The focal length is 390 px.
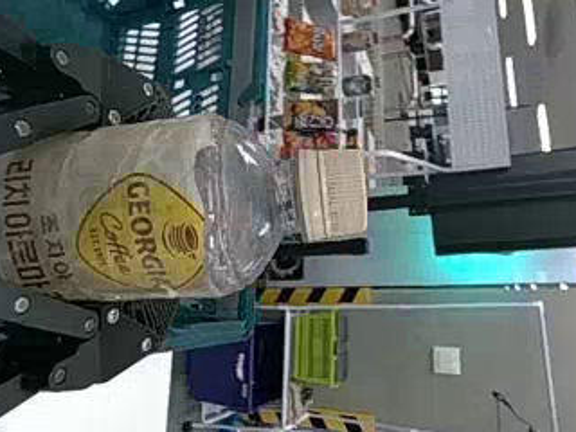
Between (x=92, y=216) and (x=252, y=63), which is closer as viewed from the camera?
(x=92, y=216)

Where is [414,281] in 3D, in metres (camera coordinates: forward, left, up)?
(1.982, -0.661, -0.342)

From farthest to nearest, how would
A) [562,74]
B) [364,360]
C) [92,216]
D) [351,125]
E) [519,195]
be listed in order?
1. [562,74]
2. [364,360]
3. [351,125]
4. [519,195]
5. [92,216]

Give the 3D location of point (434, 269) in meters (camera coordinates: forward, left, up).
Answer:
(1.949, -0.754, -0.274)

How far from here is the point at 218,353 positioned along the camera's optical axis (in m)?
1.71

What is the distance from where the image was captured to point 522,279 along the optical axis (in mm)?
1784

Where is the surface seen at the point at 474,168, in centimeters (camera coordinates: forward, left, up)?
(131.3, -65.2, 16.7)

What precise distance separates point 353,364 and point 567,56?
452.3cm

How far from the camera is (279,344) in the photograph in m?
1.98

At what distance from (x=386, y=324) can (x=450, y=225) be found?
2.860ft

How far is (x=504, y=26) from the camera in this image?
6.29 meters

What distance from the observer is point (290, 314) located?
1.89 metres

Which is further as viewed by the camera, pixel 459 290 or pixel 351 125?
pixel 459 290

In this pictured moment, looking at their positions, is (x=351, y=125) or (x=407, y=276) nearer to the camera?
(x=351, y=125)

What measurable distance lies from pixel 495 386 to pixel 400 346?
464 mm

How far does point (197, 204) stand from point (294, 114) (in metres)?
1.49

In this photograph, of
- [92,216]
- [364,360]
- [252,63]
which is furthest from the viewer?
[364,360]

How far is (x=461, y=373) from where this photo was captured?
1.80 meters

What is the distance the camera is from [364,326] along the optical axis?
2.04m

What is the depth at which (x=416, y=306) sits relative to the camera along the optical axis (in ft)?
5.77

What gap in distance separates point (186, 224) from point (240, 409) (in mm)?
1713

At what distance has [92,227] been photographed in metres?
0.12

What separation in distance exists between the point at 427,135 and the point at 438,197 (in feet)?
19.93
